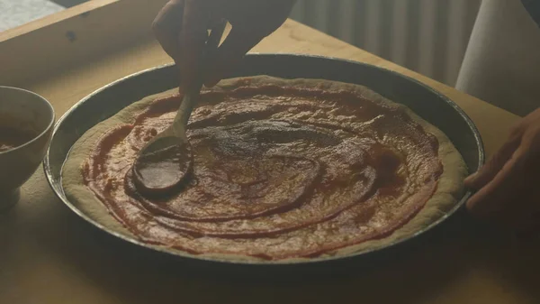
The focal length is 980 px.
How far away does the spoon handle sit from the point where this was shot?
A) 1267 millimeters
B) 629 millimeters
C) 892 millimeters
-> C
Please tell me how long the round metal pizza pan is.
A) 1648 millimeters
B) 400 millimeters
C) 812 millimeters
D) 197 millimeters
-> B
